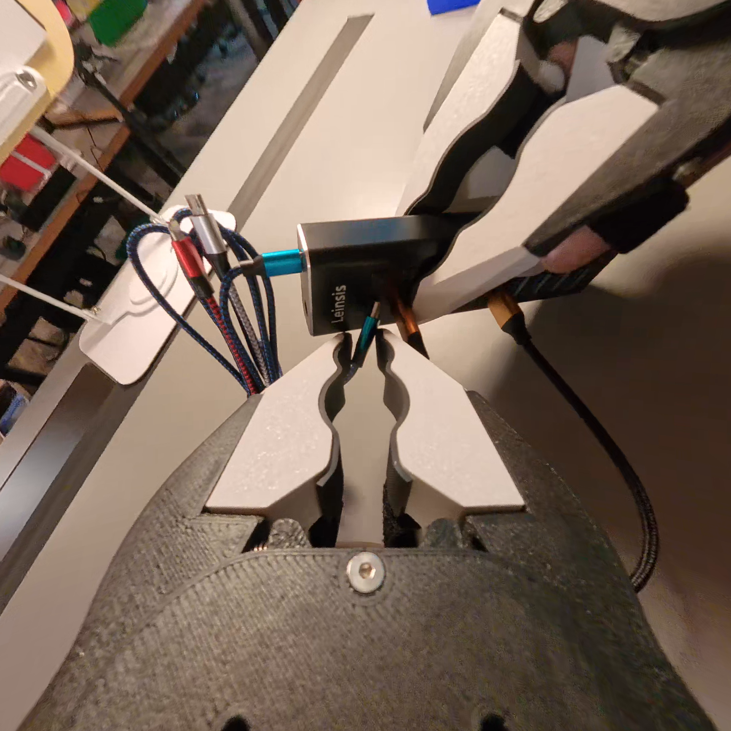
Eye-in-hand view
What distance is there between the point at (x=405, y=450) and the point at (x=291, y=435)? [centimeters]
~3.0 centimeters.

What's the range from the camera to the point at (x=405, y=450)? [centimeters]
~7.6 centimeters.

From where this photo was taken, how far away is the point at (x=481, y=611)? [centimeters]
~4.6 centimeters.

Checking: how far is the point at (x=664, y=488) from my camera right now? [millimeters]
~147 millimeters.

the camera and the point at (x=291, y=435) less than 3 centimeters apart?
No.

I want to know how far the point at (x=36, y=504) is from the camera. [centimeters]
~32.0 centimeters.

